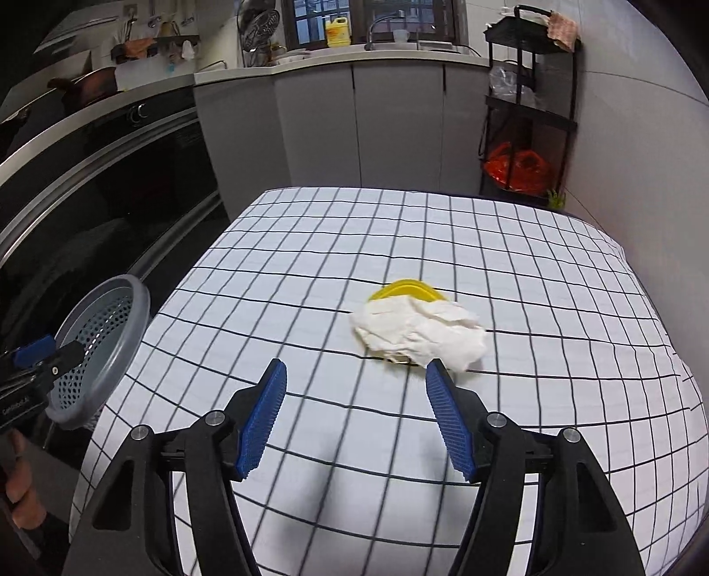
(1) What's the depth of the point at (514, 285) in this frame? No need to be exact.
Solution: Around 27 centimetres
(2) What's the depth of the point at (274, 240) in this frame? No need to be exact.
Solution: Around 37 centimetres
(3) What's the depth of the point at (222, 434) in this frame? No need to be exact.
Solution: Around 7 centimetres
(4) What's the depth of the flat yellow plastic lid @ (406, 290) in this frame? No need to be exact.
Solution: Around 25 centimetres
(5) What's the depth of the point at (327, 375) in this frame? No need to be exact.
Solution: Around 22 centimetres
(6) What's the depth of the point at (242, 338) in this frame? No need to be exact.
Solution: Around 25 centimetres
